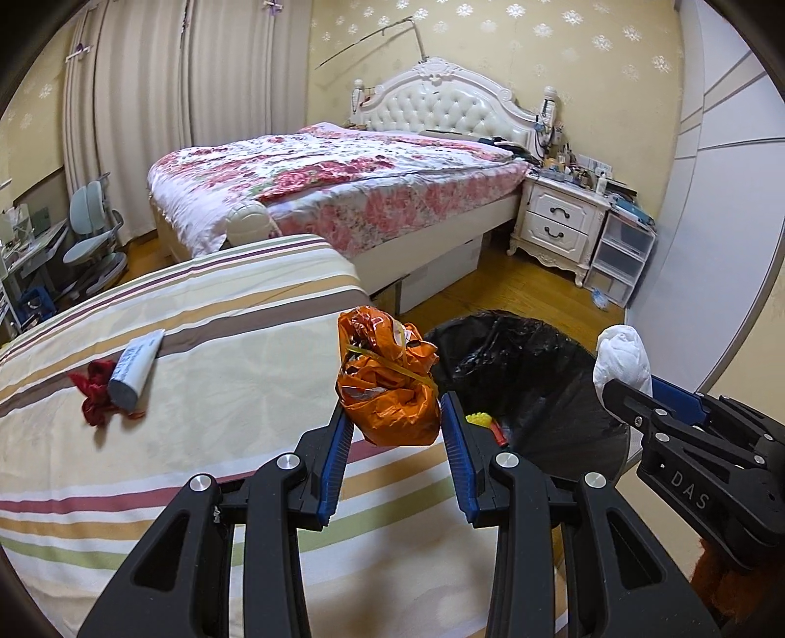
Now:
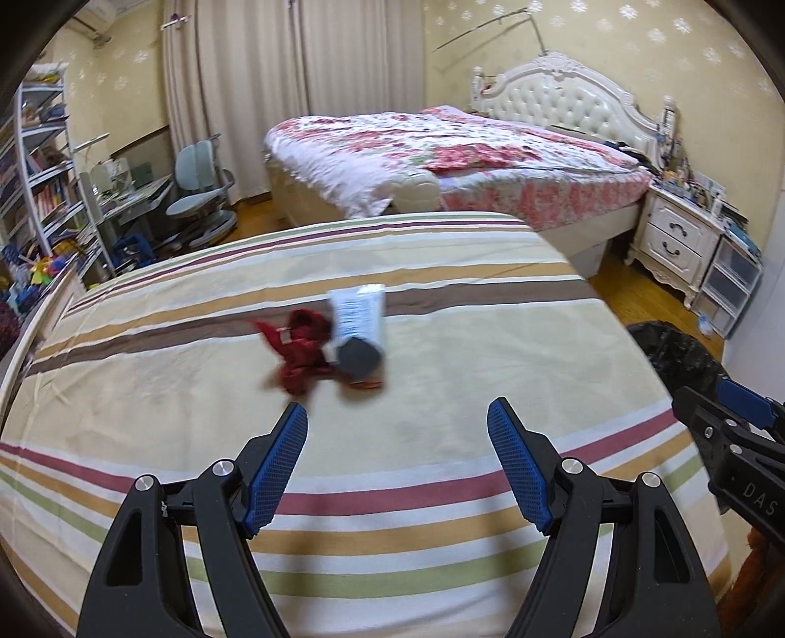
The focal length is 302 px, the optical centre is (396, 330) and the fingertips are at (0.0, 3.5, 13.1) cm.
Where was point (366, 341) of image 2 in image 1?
[122, 382]
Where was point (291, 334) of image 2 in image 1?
[89, 382]
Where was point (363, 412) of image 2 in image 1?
[132, 436]
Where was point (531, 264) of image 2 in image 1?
[302, 284]
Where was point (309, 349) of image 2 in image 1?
[99, 391]
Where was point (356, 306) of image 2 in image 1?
[132, 353]
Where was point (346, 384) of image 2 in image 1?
[126, 416]
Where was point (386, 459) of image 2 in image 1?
[139, 470]
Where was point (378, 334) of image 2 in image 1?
[136, 375]
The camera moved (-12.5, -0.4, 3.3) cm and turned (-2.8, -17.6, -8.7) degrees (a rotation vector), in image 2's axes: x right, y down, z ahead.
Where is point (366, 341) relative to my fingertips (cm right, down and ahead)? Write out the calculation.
Same point in image 1: (122, 382)
Lens distortion: too large to triangulate
Estimated depth: about 15.8 cm
Right of the camera = (x - centre x) * depth / focal length = (366 - 396) * 15.8 / 302 = -1.6 cm
Down from the camera = (y - centre y) * depth / focal length = (341 - 330) * 15.8 / 302 = 0.6 cm
From the fingertips = (right, down, depth) - fingertips = (-1.6, 0.6, 15.8) - (0.0, 3.5, 13.1) = (-1.6, -2.9, 2.7) cm
Is that point where the fingertips would close? no
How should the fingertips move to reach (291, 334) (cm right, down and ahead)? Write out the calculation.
Same point in image 1: (89, 382)
Lens distortion: too large to triangulate
Estimated depth: about 17.0 cm
Right of the camera: about -6.2 cm
Down from the camera: about 0.3 cm
From the fingertips = (right, down, depth) - fingertips = (-6.2, 0.3, 17.0) - (0.0, 3.5, 13.1) = (-6.2, -3.2, 3.9) cm
Is that point where the fingertips would close? no
